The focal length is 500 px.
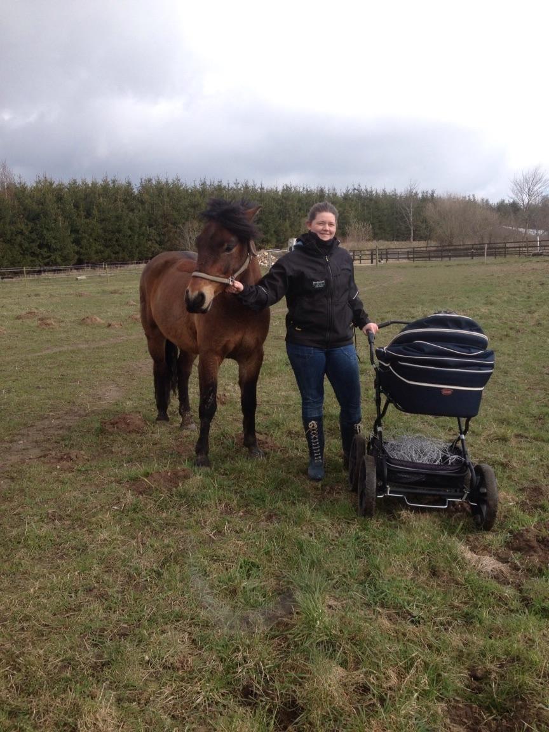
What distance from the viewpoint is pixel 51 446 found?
5117 mm

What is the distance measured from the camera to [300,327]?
12.4 ft

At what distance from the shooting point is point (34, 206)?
116 ft

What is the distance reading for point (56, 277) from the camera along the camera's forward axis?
101 ft

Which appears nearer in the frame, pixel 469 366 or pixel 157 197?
pixel 469 366

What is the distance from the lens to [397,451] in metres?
3.58

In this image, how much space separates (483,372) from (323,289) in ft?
4.19

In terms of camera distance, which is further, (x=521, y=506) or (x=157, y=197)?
(x=157, y=197)

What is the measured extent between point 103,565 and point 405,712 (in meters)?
1.82

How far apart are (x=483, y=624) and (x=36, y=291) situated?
2368cm

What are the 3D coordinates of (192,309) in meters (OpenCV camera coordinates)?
(-0.60, -0.41, 3.61)

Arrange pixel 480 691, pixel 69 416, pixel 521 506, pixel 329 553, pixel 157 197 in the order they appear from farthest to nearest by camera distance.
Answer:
pixel 157 197 > pixel 69 416 > pixel 521 506 > pixel 329 553 > pixel 480 691

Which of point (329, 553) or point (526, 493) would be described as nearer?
point (329, 553)

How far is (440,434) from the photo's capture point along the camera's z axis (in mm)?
4891

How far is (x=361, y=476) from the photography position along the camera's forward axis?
339cm

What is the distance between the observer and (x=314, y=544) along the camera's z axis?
9.77 ft

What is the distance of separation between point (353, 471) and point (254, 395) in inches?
52.1

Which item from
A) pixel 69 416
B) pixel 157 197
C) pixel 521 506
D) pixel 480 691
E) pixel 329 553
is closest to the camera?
pixel 480 691

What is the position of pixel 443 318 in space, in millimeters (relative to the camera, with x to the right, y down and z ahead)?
(1112, -316, 3275)

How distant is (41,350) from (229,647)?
961cm

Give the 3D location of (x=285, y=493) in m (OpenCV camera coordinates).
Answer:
(0.08, 0.96, 3.76)

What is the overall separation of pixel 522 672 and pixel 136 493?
277cm

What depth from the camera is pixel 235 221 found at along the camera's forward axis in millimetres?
3842
